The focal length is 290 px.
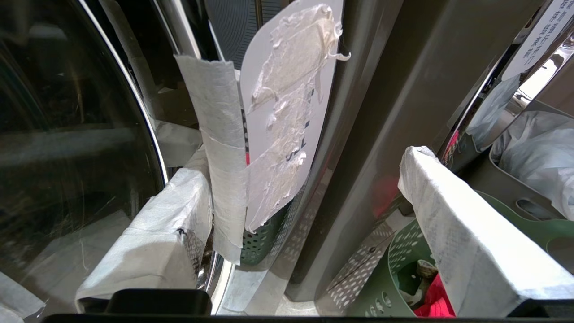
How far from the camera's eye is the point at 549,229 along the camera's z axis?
1.327 feet

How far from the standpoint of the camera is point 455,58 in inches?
8.04

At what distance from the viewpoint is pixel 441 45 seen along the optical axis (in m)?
0.184

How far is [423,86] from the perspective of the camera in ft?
0.685

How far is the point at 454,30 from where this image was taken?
0.595 feet

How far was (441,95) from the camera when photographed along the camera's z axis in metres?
0.231
